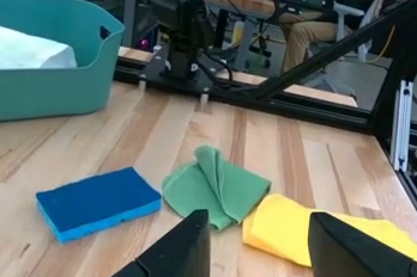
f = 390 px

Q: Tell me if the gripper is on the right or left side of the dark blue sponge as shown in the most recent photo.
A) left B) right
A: B) right
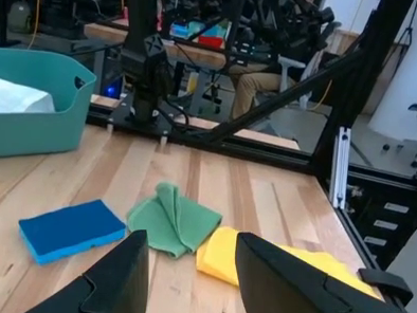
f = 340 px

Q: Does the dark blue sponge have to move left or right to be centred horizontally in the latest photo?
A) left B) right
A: B) right
